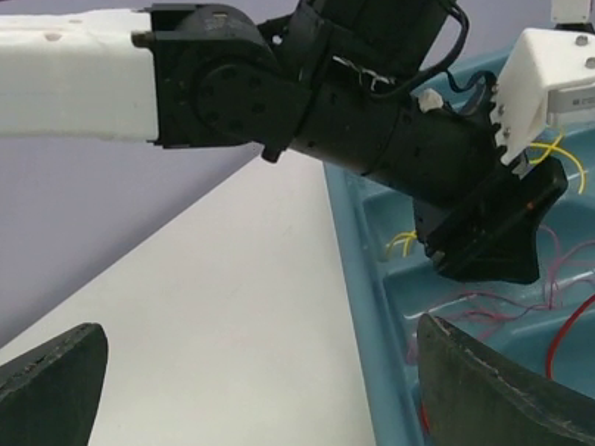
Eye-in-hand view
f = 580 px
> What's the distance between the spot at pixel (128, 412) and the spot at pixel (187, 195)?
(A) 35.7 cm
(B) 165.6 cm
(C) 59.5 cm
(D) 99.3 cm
(A)
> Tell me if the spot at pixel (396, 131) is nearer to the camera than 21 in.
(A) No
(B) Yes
(B)
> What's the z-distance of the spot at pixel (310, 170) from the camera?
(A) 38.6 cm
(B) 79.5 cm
(B)
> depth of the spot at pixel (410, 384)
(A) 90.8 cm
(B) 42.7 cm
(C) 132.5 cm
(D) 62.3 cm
(B)
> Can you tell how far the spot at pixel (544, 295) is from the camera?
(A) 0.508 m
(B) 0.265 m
(A)
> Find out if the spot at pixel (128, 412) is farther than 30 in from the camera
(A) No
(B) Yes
(A)
